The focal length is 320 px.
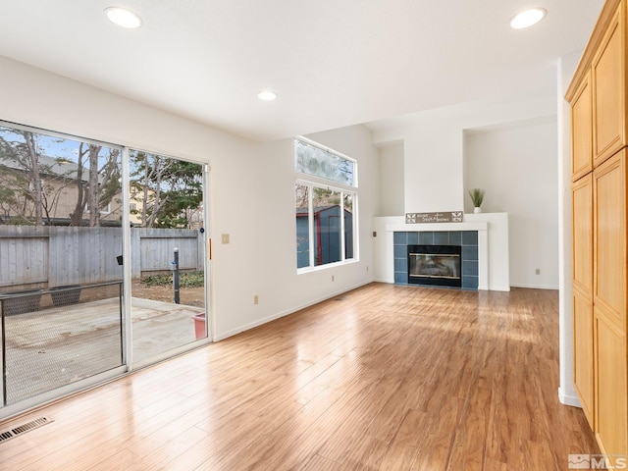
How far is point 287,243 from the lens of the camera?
4809 mm

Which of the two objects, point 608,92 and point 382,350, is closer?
point 608,92

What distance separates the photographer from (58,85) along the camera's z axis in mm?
2385

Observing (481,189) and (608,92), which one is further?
(481,189)

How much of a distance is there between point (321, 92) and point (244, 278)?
2395mm

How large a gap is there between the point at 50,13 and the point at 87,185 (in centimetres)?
133

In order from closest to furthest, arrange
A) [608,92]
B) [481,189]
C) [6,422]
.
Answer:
[608,92] → [6,422] → [481,189]

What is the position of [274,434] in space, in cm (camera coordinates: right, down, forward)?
(-24, 122, 195)

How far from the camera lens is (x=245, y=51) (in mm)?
2076

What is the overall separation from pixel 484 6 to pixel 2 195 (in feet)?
10.5

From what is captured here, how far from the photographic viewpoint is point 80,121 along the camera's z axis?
2512 mm

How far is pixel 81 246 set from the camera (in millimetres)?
2602

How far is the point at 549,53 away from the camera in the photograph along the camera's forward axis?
2172mm

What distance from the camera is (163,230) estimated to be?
3186 mm

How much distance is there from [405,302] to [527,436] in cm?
361

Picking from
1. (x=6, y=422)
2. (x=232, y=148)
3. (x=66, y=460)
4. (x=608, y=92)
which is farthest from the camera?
(x=232, y=148)

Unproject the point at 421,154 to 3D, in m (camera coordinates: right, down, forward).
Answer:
(2.38, -1.79, 7.05)

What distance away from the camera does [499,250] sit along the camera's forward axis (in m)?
6.32

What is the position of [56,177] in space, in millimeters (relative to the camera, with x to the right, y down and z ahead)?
(-1998, -453, 2471)

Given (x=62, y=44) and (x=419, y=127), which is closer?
(x=62, y=44)

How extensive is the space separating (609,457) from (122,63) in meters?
3.51

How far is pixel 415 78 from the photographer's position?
99.0 inches

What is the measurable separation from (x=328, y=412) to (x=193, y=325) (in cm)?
201
